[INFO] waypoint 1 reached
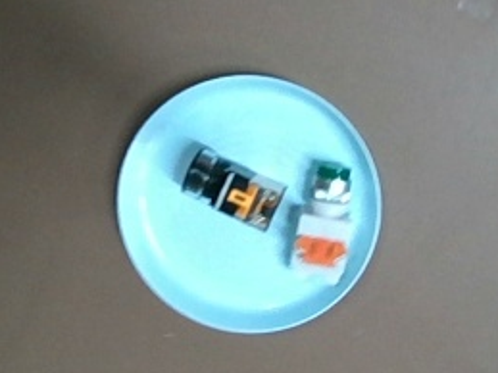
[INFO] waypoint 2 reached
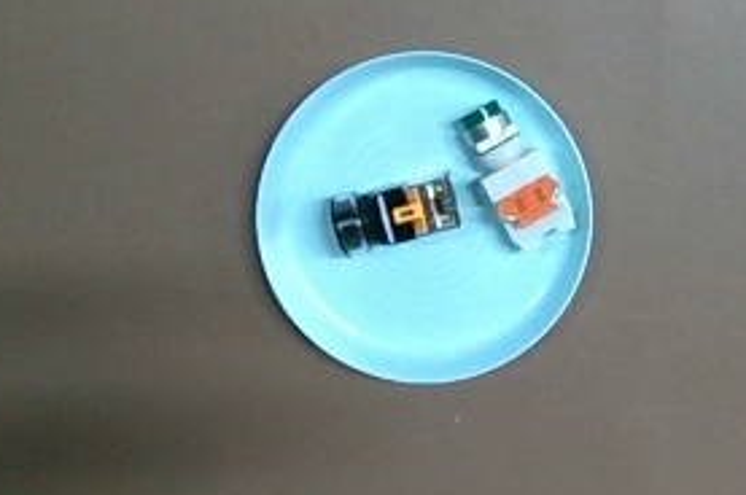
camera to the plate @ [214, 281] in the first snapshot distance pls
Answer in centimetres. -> About 54.3cm.
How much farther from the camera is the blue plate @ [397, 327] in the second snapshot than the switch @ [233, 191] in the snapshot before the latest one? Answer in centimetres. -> 8.9cm.
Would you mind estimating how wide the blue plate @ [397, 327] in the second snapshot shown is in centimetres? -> About 18.7cm.
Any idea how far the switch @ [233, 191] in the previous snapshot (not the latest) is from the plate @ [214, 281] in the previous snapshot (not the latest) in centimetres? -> About 8.3cm.
